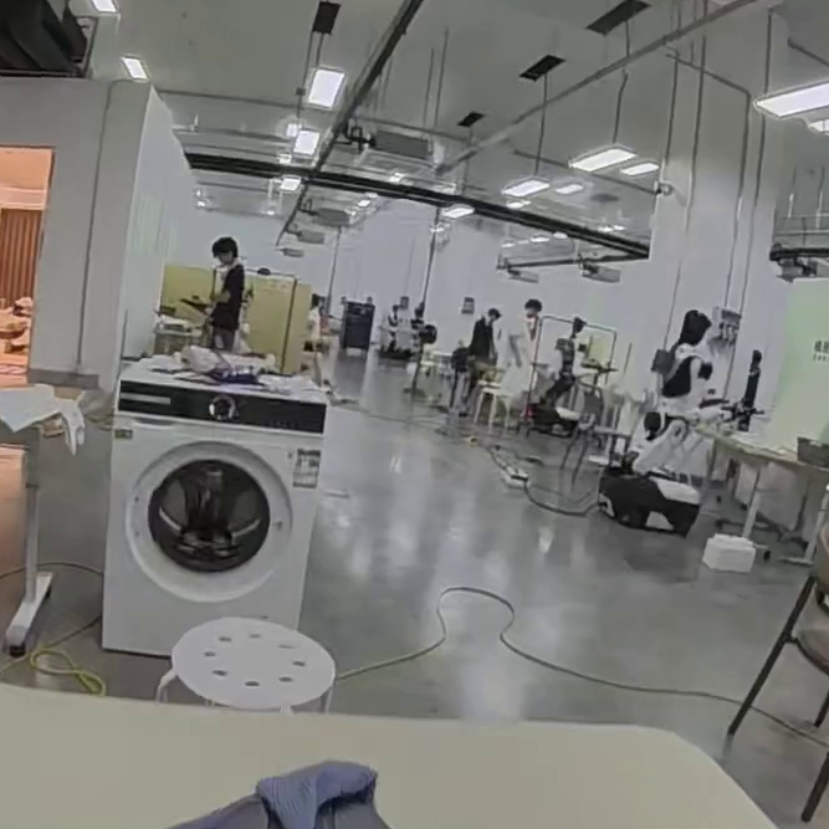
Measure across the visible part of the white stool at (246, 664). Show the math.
Real size ~ 31.5 cm
Edge pixels: (171, 652), (336, 679)
Size in the image = sqrt((336 - 171)**2 + (679 - 652)**2) = 167 px
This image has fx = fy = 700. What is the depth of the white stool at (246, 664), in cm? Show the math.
Distance from the camera = focal length * real size / size in the image = 700 * 31.5 / 167 = 132.0 cm
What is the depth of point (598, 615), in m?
2.962
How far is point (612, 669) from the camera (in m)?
2.447
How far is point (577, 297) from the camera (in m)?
7.593
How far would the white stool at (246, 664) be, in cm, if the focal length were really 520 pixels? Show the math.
Distance from the camera = focal length * real size / size in the image = 520 * 31.5 / 167 = 98.1 cm
